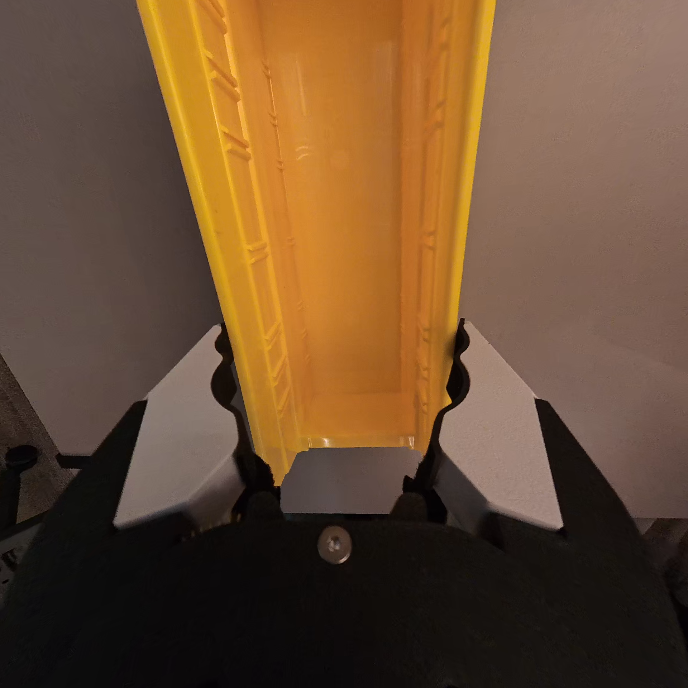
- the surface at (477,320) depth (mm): 253
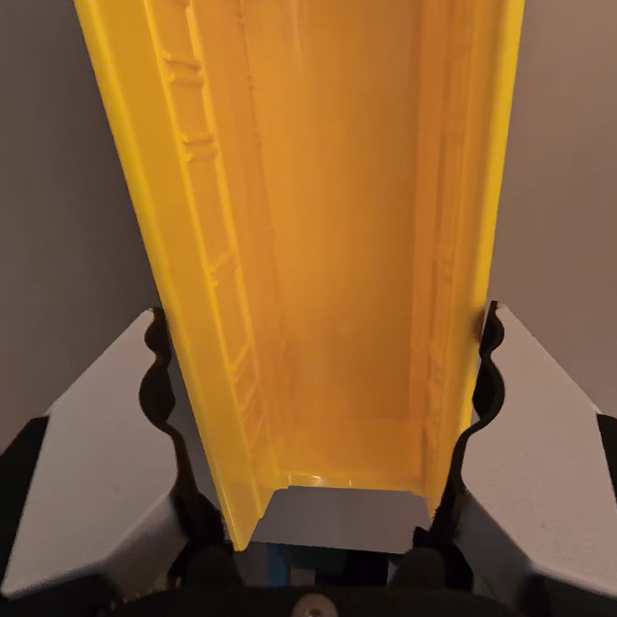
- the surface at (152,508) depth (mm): 66
